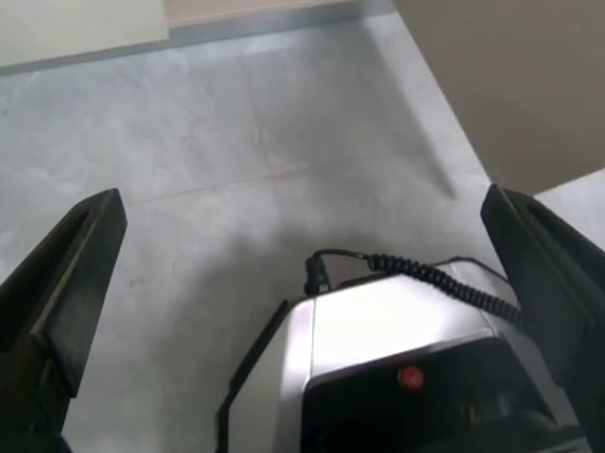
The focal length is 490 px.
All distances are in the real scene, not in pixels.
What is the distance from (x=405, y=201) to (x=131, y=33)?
537mm

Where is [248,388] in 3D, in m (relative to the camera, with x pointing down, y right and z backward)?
(0.186, -0.062, -0.552)

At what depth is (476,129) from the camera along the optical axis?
781 millimetres

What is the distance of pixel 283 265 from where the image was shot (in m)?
0.824

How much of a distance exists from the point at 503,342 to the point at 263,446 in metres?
0.312

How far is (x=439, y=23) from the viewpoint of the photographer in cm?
76.4

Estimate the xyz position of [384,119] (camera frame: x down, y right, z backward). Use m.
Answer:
(-0.201, 0.152, -0.921)

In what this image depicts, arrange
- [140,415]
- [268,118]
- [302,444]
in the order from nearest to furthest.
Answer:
[302,444], [140,415], [268,118]

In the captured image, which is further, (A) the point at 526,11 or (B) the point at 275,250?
(B) the point at 275,250

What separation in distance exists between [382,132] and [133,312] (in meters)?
0.547

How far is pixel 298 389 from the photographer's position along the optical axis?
548 millimetres

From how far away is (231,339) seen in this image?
78.1 cm

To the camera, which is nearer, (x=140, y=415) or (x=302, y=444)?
(x=302, y=444)

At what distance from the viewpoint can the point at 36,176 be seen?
2.576 feet

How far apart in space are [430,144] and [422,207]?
0.124 meters

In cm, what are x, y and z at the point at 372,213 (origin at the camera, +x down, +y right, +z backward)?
(-2.4, 12.3, -87.4)

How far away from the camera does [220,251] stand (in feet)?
2.659

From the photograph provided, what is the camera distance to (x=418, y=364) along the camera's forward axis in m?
0.578

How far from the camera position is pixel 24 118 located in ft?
2.623

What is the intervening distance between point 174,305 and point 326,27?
0.596m

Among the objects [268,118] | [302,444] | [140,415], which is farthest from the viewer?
[268,118]

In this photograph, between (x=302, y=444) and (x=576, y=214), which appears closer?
(x=302, y=444)

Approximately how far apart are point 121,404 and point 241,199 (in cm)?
38.2
